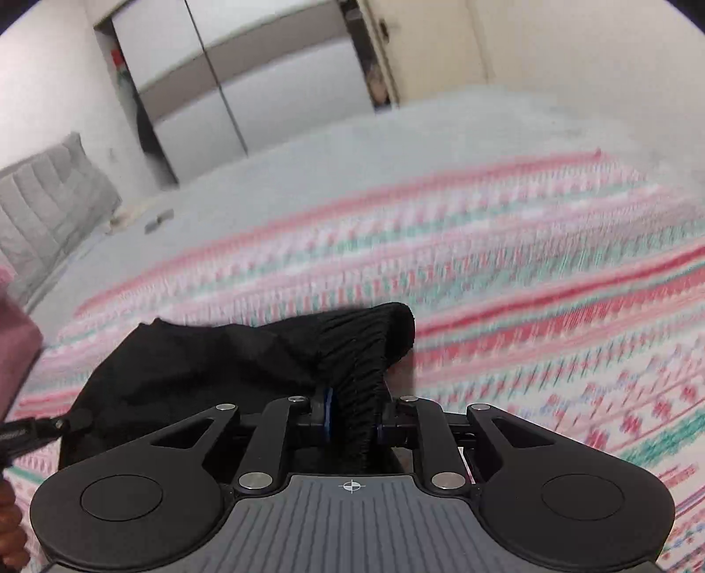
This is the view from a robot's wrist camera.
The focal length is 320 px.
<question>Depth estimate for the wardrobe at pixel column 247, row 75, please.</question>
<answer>Looking through the camera, the wardrobe at pixel column 247, row 75 is about 148.4 cm away.</answer>
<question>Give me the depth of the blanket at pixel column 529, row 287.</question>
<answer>The camera is separated from the blanket at pixel column 529, row 287 by 22.7 cm.</answer>
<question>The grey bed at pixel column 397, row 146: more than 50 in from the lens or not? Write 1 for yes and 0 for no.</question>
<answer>0</answer>
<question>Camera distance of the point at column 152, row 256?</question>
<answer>From where the picture was taken, the point at column 152, row 256 is about 59.7 cm away.</answer>
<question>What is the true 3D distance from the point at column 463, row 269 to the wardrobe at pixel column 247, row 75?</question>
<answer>The distance from the point at column 463, row 269 to the wardrobe at pixel column 247, row 75 is 191.3 cm.</answer>
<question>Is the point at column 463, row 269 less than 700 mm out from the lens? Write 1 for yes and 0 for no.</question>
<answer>1</answer>
